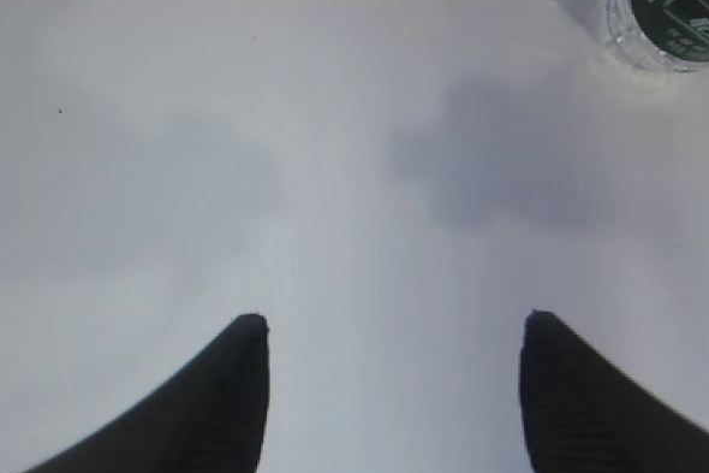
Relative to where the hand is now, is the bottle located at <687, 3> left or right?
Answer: right
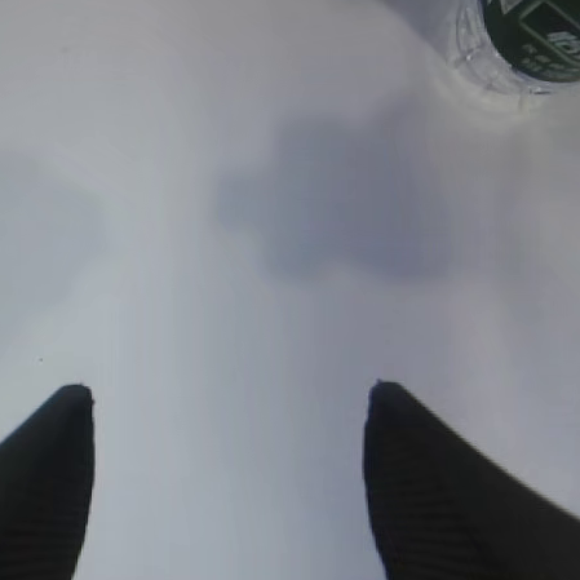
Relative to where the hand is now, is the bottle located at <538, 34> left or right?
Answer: right
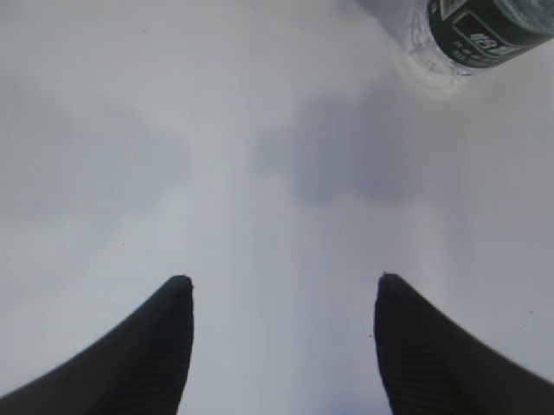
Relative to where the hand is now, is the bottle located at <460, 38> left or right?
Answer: right
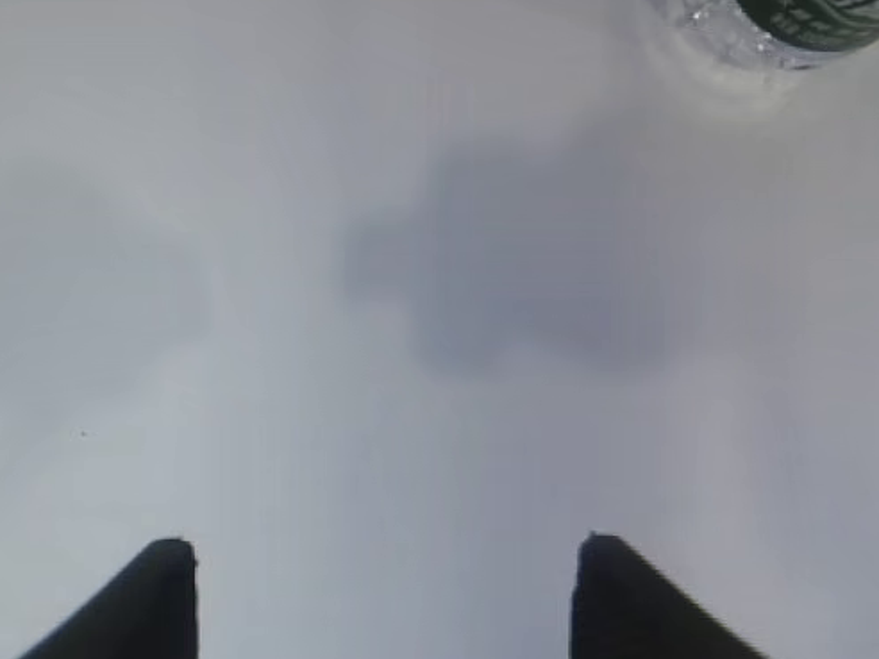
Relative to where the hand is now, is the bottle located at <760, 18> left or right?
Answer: right
